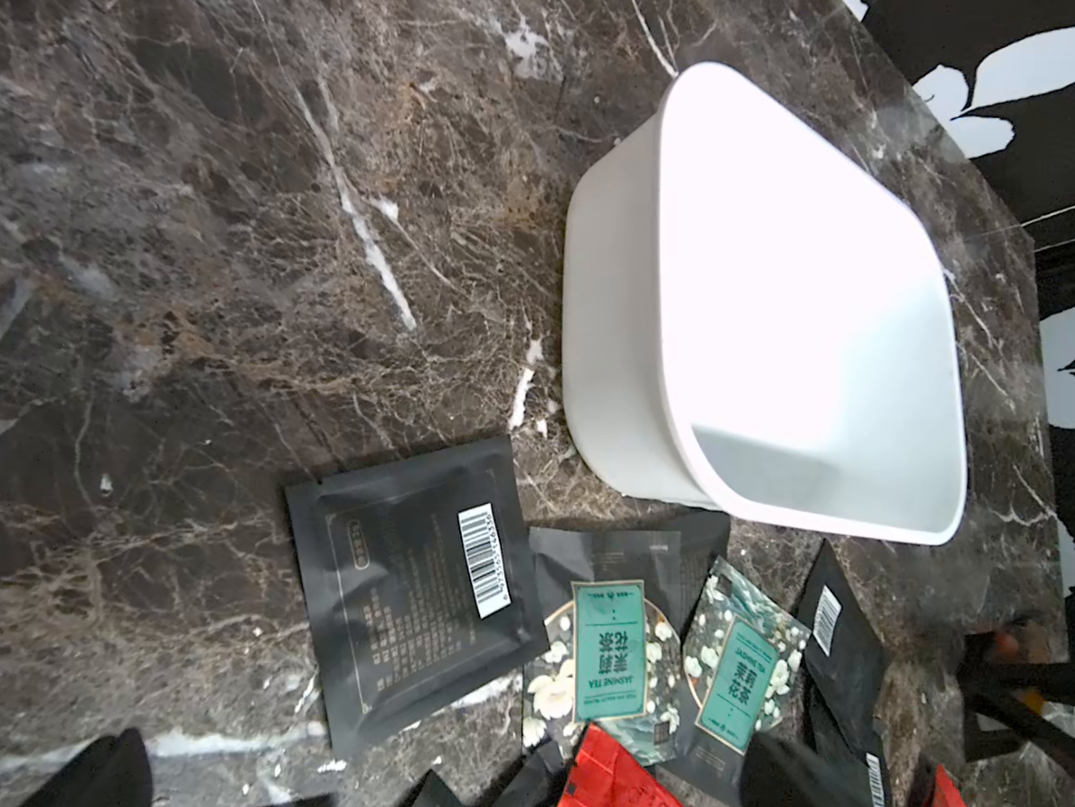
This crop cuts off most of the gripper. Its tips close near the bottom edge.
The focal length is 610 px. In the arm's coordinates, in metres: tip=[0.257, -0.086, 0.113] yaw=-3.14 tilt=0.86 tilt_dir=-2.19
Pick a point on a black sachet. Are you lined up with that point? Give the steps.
Black sachet: pixel (414, 582)
Going straight down, the gripper lands at: (269, 670)
Error right in the image ≈ 0.045 m
Error up in the image ≈ 0.023 m
Image right, in the arm's axes = (cos(yaw), sin(yaw)) = (cos(-3.14), sin(-3.14)) = (-1.000, -0.002)
Image up, in the arm's axes = (-sin(yaw), cos(yaw)) = (0.002, -1.000)
Move = error right × image right + error up × image up = 0.045 × (-1.000, -0.002) + 0.023 × (0.002, -1.000) = (-0.045, -0.023) m
Target = tip + move = (0.257, -0.086) + (-0.045, -0.023) = (0.212, -0.109) m
Distance to move = √((-0.045)² + (-0.023)²) = 0.051 m
Lined up (within 0.02 m)? 0.051 ≥ 0.02, so no
